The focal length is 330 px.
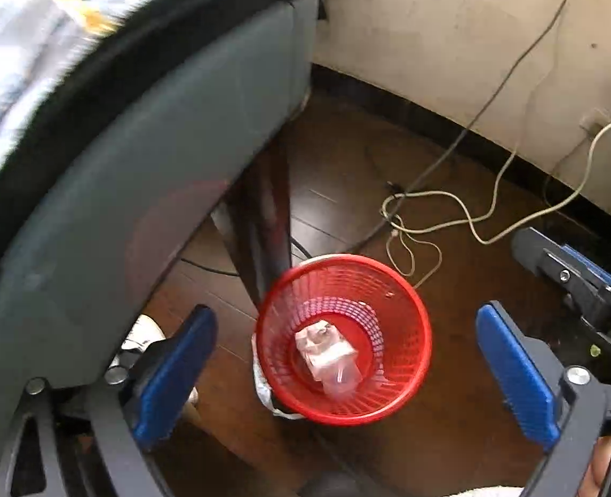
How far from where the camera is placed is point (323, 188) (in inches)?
36.96

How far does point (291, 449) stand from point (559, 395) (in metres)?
0.737

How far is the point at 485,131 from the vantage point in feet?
2.892

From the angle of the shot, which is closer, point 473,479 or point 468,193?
point 473,479

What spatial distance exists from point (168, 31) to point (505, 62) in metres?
0.927

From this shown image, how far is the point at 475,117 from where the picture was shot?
86.0 centimetres

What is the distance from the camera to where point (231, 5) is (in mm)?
90

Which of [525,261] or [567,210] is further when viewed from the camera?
[567,210]

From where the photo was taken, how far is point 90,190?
0.269 ft

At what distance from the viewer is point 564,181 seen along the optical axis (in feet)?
2.732

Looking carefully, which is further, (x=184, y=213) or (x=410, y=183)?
(x=410, y=183)

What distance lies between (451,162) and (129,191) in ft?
3.545

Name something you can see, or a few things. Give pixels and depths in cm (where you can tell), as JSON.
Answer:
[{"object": "red mesh basket", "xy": [401, 300]}, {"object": "brown floor", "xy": [454, 434], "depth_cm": 66.0}]

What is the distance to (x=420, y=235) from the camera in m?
0.883

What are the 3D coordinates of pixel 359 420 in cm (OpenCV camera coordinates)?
(5.3, 19.0, 32.1)

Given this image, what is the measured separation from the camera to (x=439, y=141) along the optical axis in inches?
40.06

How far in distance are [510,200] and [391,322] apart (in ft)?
2.611

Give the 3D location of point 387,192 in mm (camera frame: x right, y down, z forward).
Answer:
(240, -163, 940)
